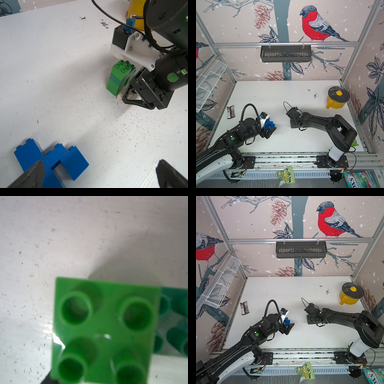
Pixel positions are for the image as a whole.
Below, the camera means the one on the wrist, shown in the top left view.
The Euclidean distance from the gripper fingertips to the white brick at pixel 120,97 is 20.6 cm.
